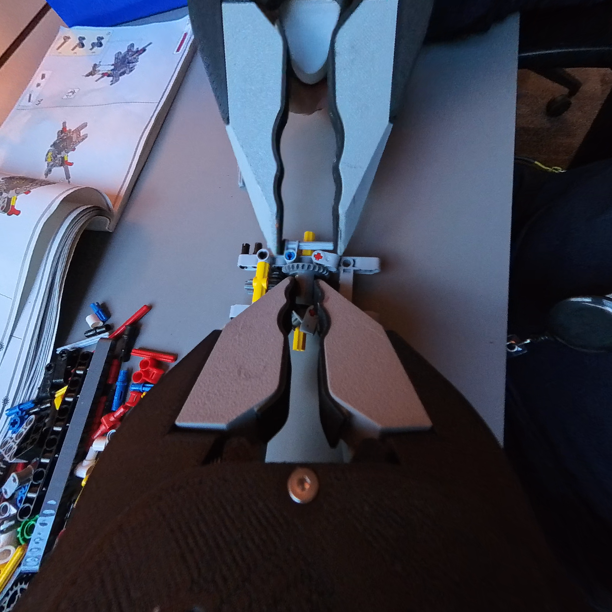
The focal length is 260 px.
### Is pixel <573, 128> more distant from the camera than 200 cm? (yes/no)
No.

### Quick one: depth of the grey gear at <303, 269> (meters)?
Around 0.143 m.

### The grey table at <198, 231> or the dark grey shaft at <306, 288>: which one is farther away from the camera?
It would be the grey table.

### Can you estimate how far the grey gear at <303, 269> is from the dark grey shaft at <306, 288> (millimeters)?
Roughly 11 mm in a straight line.

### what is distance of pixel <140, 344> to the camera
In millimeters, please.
Depth: 174 mm.

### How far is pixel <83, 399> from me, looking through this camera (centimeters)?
I'd estimate 15.4 cm.

